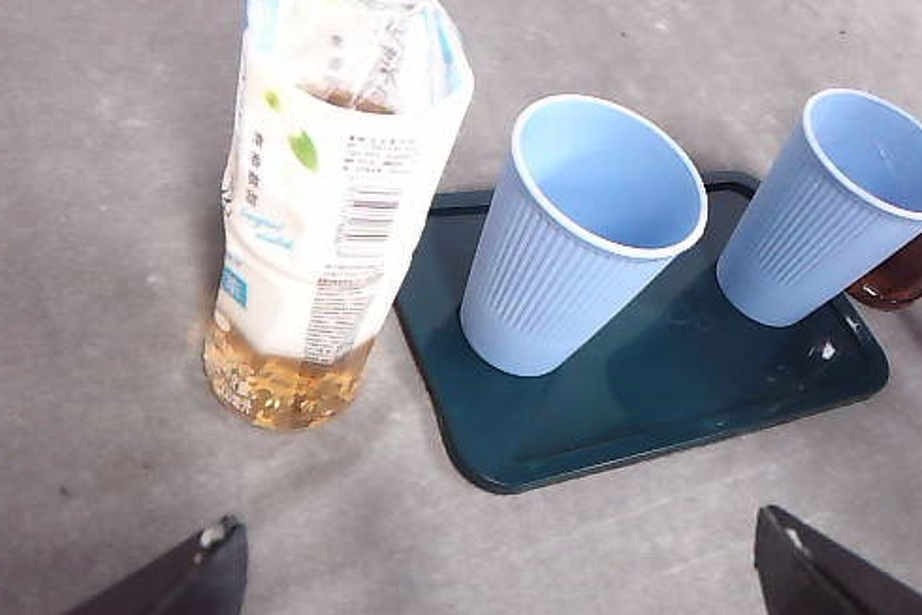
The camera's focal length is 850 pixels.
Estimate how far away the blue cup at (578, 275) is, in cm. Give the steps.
Actual size ~ 11.8 cm
Edges: (550, 371), (628, 112)
Apparent size = sqrt((628 - 550)**2 + (371 - 112)**2) = 270 px
Distance = focal length * actual size / apparent size = 850 * 11.8 / 270 = 37.1 cm
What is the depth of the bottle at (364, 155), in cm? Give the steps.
Actual size ~ 5.9 cm
Edges: (232, 137), (443, 166)
Apparent size = sqrt((443 - 232)**2 + (166 - 137)**2) = 213 px
Distance = focal length * actual size / apparent size = 850 * 5.9 / 213 = 23.5 cm
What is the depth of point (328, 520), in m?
0.329
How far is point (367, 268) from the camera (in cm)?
26.2
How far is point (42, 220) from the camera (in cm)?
36.0
